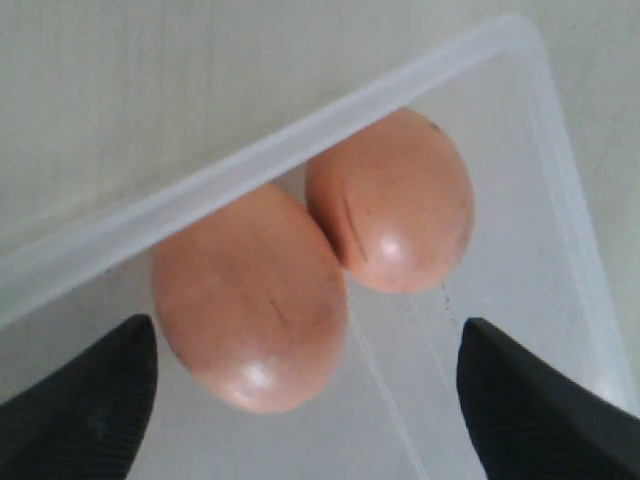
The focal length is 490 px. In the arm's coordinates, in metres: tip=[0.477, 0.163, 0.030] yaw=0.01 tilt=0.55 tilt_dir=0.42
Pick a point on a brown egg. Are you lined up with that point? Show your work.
Brown egg: pixel (250, 290)
Where the gripper would land: (316, 349)
Error right in the image ≈ -0.021 m
Error up in the image ≈ 0.019 m
Image right, in the arm's axes = (cos(yaw), sin(yaw)) = (cos(0.01), sin(0.01)) = (1.000, 0.010)
Image up, in the arm's axes = (-sin(yaw), cos(yaw)) = (-0.010, 1.000)
Move = error right × image right + error up × image up = -0.021 × (1.000, 0.010) + 0.019 × (-0.010, 1.000) = (-0.021, 0.019) m
Target = tip + move = (0.477, 0.163) + (-0.021, 0.019) = (0.456, 0.182) m
Length of the move = √((-0.021)² + 0.019²) = 0.028 m
Lined up (within 0.02 m)? 0.028 ≥ 0.02, so no
